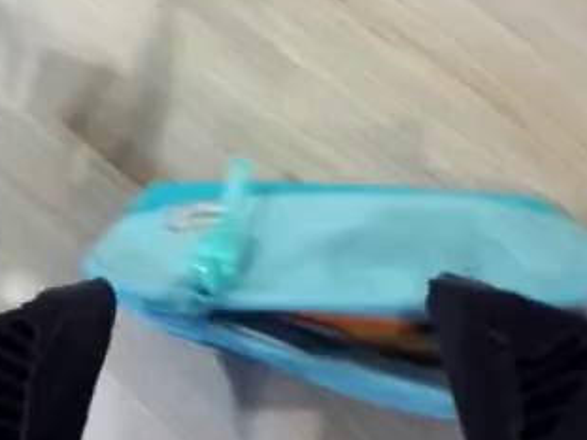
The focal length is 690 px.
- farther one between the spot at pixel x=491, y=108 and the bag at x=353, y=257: the spot at pixel x=491, y=108
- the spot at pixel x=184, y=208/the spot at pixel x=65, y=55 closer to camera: the spot at pixel x=184, y=208
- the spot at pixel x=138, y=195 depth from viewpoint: 15.0 in
